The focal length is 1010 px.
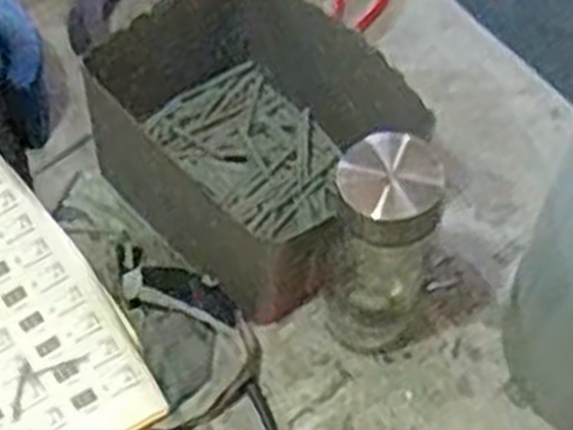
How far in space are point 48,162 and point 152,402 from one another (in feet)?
0.866

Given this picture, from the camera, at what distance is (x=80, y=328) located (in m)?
0.725

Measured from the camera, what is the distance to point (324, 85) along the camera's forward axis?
849 millimetres

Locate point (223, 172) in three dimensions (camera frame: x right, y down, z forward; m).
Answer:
(-0.053, -0.035, 0.852)

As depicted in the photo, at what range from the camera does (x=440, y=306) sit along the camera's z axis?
0.800 m

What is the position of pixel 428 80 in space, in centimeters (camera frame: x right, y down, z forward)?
(12.9, -12.1, 94.0)

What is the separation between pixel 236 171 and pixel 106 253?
0.130 meters

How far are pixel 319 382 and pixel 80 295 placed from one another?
19.0 cm

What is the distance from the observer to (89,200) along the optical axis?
844mm

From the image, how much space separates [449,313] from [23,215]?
340 millimetres

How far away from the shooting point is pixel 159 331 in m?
0.739

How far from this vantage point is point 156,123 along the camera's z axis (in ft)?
2.865

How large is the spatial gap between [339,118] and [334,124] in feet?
0.034

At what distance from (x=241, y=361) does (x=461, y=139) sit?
321 mm

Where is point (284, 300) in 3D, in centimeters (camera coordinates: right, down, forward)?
(-0.2, 6.4, 75.4)

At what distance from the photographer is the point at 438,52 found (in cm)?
96.2

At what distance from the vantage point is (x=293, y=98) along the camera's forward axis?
2.890 ft

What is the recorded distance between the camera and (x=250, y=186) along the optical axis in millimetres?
847
